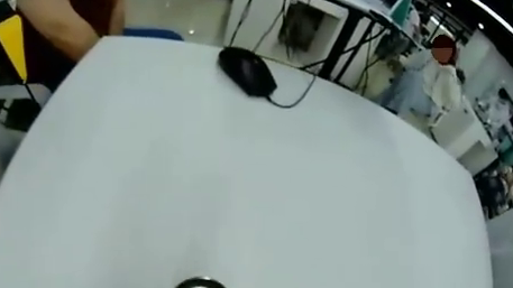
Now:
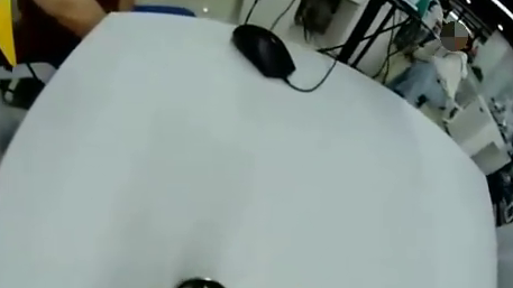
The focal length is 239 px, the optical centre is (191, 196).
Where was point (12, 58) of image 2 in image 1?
[24, 76]
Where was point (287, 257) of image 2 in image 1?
[276, 259]
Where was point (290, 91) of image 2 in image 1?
[272, 108]
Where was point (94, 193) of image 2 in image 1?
[94, 206]
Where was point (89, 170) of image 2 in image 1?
[88, 185]
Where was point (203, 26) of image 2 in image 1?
[190, 49]
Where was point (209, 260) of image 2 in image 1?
[202, 265]
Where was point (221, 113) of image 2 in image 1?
[209, 131]
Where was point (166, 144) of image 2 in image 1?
[159, 160]
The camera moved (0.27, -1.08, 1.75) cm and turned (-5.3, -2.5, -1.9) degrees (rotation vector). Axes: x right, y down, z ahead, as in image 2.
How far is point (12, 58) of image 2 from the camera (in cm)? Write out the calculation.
Same point in image 1: (24, 76)
Lens distortion: too large to triangulate
Depth: about 8.3 cm
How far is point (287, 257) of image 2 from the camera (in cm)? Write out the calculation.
Same point in image 1: (276, 259)
Lens distortion: too large to triangulate
Depth: about 19.3 cm
